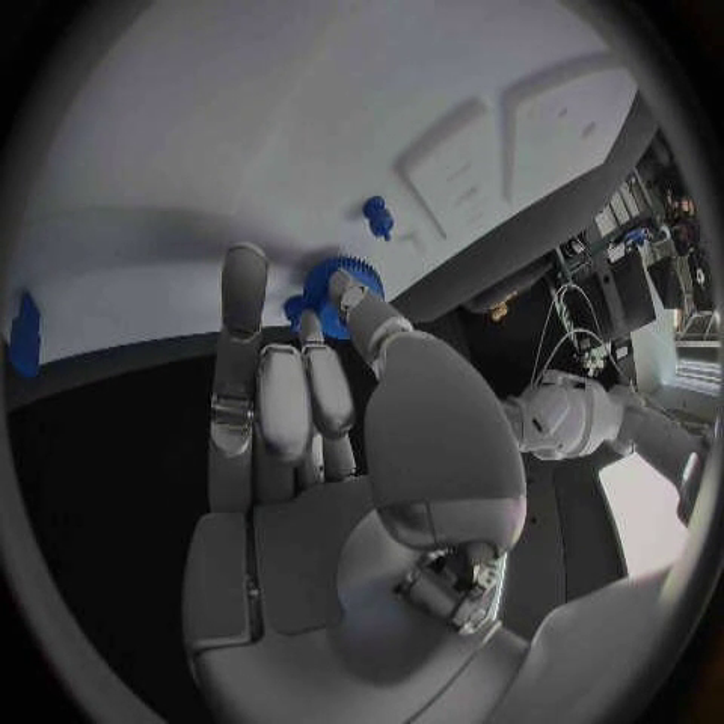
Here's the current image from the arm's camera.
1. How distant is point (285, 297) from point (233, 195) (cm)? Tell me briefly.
distance from point (233, 195) to point (285, 297) is roughly 9.1 centimeters
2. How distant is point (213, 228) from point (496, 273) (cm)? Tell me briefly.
distance from point (496, 273) to point (213, 228) is roughly 58.3 centimeters
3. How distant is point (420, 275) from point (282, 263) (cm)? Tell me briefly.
distance from point (282, 263) to point (420, 275) is roughly 18.8 centimeters
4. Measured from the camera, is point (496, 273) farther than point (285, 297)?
Yes.
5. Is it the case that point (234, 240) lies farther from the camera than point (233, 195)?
Yes.
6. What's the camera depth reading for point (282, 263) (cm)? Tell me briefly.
Point (282, 263) appears at a camera distance of 11.8 centimeters.
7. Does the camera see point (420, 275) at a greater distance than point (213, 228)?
Yes.
